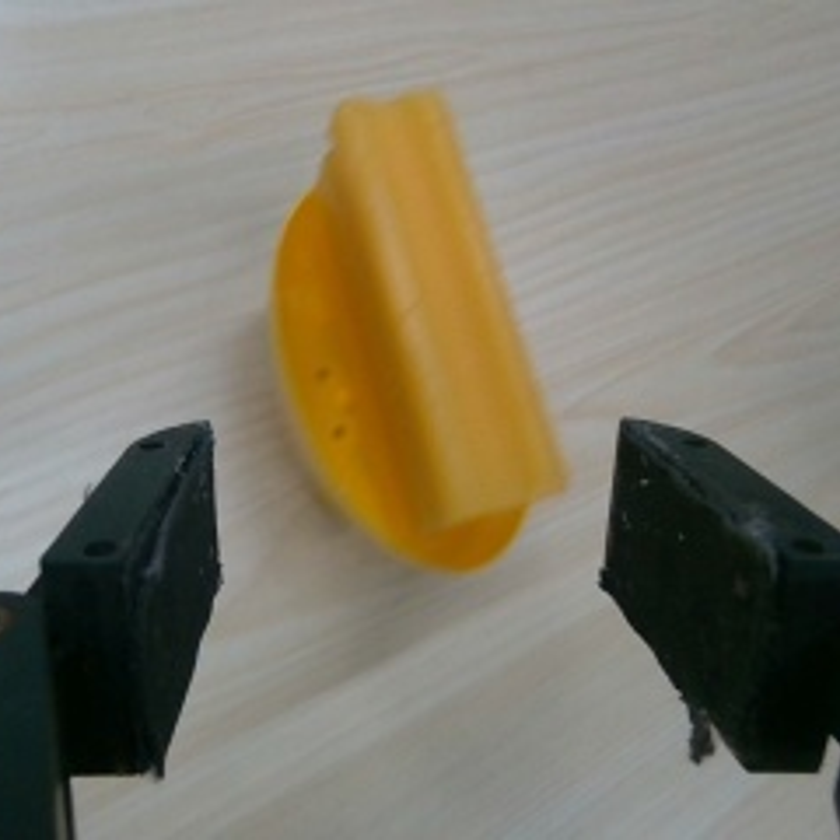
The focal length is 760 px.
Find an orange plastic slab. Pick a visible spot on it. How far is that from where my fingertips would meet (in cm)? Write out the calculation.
Where the fingertips would meet: pixel (418, 470), depth ≈ 11.4 cm
Orange plastic slab: pixel (453, 481), depth ≈ 18.4 cm
Ahead = object depth − fingertip depth = 18.4 − 11.4 = 7.0 cm
Right of the fingertips ≈ 1.4 cm
Down from the fingertips ≈ 0.7 cm
Total distance = √(ahead² + right² + down²) = √(7.0² + 1.4² + 0.7²) = 7.2 cm
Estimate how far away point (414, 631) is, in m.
0.258
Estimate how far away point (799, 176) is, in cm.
39.9
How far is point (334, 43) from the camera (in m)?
0.334
